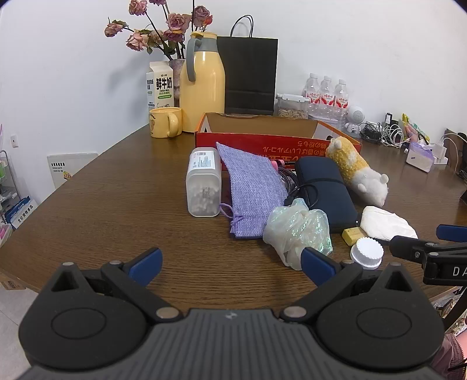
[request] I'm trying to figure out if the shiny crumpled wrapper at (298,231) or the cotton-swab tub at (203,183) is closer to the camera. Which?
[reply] shiny crumpled wrapper
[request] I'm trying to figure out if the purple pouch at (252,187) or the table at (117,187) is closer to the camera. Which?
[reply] purple pouch
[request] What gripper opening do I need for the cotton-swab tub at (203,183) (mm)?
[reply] 41
